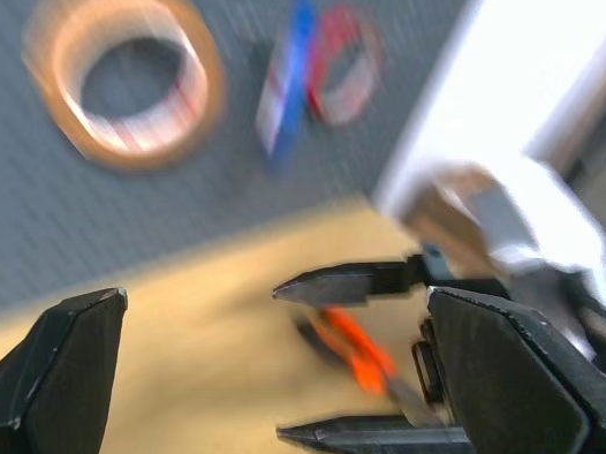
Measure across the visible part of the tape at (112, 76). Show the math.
Real size ≈ 12.7 cm
Edge pixels: (32, 76), (224, 76)
Size in pixels = 224 − 32 = 192 px
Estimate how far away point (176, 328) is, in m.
0.381
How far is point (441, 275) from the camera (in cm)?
22.5
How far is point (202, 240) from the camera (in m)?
0.445
